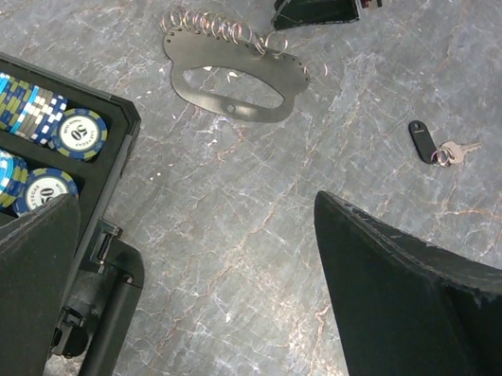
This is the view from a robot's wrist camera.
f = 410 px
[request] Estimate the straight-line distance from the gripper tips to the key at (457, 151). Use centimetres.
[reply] 39.2 cm
